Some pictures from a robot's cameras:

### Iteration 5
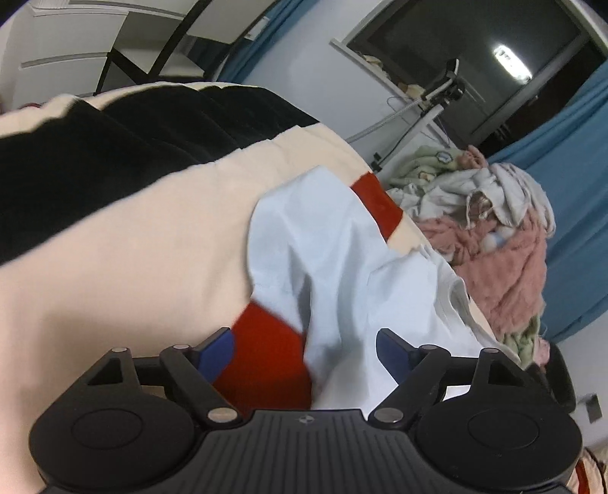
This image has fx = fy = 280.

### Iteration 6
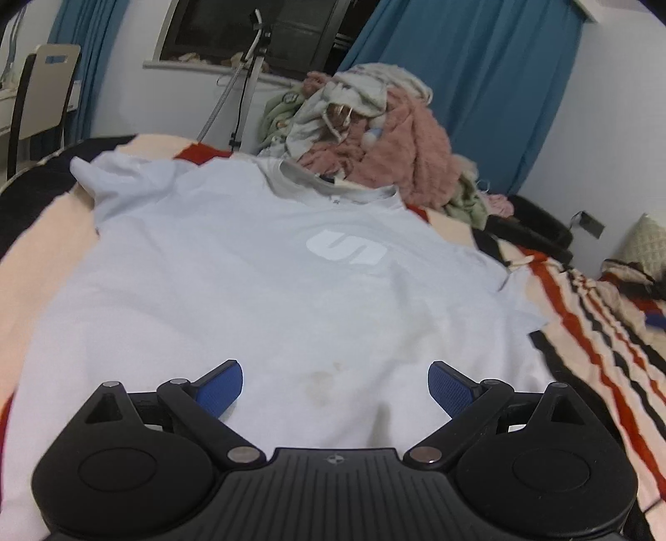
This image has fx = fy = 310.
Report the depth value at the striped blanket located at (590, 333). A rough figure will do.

530 mm

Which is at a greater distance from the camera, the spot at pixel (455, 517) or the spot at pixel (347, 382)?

The spot at pixel (347, 382)

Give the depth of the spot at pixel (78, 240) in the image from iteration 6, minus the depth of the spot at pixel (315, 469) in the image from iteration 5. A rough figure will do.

171 mm

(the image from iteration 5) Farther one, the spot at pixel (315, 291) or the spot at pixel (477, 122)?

The spot at pixel (477, 122)

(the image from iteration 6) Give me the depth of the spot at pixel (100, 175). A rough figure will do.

246 mm

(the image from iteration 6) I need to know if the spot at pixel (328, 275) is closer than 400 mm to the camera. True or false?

True

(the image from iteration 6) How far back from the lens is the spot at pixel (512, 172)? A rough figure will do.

1711 mm

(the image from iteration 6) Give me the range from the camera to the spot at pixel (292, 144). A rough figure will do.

1080 mm

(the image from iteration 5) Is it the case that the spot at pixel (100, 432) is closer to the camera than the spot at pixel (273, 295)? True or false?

True

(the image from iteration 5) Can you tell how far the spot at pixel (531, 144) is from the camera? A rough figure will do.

965 mm

